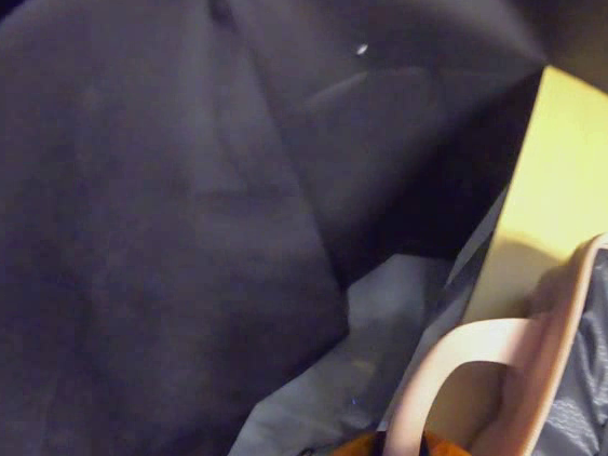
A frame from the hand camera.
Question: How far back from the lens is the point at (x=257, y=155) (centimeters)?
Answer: 37.4 cm

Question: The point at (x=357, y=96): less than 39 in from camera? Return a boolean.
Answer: true

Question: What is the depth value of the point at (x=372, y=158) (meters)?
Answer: 0.507 m

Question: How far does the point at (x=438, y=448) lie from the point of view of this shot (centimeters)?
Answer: 9.5 cm

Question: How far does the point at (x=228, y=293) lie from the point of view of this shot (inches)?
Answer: 16.6 in

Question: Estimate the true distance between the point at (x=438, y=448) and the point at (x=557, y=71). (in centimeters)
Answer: 60.7 cm

